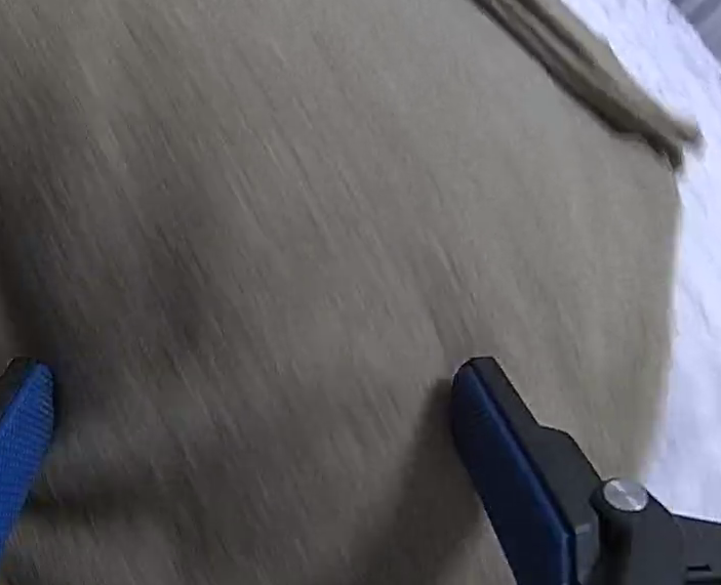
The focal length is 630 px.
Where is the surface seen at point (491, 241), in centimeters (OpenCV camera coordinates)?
(3.0, -1.1, 14.0)

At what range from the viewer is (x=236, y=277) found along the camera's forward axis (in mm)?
103

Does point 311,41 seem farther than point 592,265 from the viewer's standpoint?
No

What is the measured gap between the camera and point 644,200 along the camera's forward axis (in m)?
0.22

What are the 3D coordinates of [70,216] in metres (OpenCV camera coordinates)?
(-0.048, -0.012, 0.096)

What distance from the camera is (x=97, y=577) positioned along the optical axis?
0.288ft

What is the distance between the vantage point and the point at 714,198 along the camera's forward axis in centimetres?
39.8

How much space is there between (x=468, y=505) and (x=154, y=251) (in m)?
0.07

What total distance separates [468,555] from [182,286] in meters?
0.07

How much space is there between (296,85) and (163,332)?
59 millimetres

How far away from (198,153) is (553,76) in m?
0.20

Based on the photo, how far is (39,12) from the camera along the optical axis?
9.9cm

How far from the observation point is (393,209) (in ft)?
0.41

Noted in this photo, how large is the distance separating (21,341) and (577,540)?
0.295 feet

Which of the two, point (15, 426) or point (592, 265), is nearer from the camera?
point (15, 426)

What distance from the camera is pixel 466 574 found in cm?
10.4

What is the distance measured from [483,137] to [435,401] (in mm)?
79

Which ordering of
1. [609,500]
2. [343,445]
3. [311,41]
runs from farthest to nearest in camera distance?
1. [311,41]
2. [343,445]
3. [609,500]

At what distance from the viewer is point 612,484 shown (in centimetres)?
8.3

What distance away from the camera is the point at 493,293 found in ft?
0.43

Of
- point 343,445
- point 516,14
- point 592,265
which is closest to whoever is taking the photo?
point 343,445

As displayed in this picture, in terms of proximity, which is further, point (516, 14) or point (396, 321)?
point (516, 14)

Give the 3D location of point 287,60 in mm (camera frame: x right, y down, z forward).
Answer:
(-15, -48, 126)
